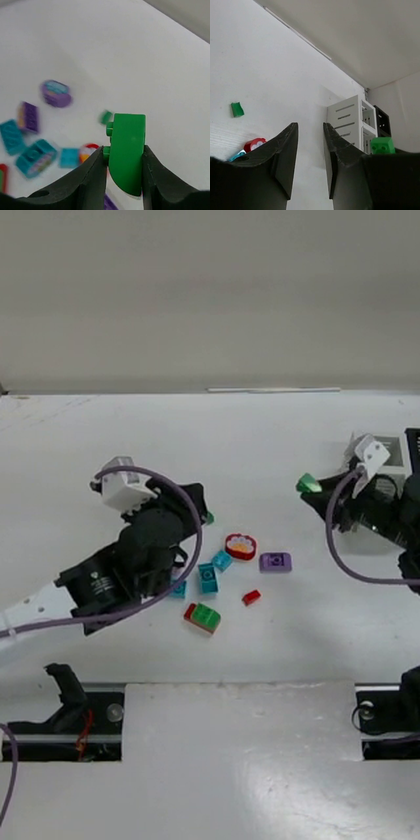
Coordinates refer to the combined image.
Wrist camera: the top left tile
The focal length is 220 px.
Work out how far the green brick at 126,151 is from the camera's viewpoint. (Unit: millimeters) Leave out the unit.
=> 128
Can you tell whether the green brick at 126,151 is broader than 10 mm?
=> Yes
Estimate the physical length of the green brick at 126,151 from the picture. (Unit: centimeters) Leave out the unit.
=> 5
